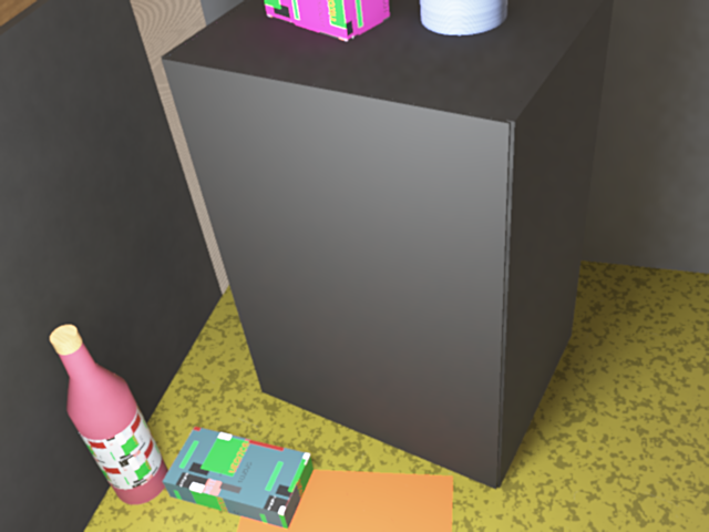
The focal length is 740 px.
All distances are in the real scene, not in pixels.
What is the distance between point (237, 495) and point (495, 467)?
33.4cm

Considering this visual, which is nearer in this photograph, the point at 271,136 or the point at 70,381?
the point at 271,136

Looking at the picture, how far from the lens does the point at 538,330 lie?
92.1cm

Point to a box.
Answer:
(239, 477)

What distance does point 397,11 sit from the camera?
0.796 metres

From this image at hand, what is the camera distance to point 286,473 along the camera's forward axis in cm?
97.4

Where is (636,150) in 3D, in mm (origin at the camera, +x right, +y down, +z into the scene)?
(424, -174, 1110)

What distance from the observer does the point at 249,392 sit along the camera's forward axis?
113.7 cm

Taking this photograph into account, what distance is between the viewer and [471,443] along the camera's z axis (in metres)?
0.931

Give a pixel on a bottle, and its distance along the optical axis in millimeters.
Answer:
(110, 422), 898 millimeters

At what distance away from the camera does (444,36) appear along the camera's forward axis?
0.739 metres

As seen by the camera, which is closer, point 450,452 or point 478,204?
point 478,204

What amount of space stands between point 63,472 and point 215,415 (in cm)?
28.2

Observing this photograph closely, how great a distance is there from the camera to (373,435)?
41.04 inches

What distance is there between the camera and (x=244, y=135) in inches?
30.73

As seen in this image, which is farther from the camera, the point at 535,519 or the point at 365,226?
the point at 535,519

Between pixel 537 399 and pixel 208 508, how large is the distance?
1.570 feet

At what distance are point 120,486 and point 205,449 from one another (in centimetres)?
11.9

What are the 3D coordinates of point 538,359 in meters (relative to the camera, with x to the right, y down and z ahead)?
(0.243, 0.123, 0.971)
